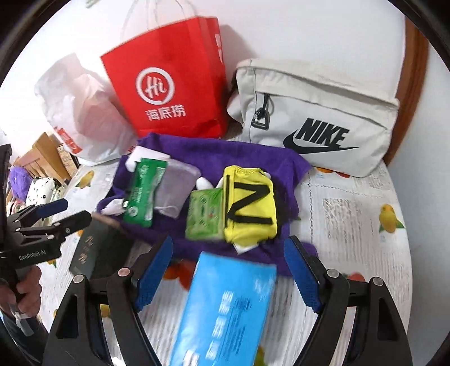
The distance from the camera to the green packet at (149, 172) is 0.288 m.
Measured end to end, the yellow pouch at (249, 202) is approximately 0.106 m.
For the yellow pouch at (249, 202), the width is 0.068 m.
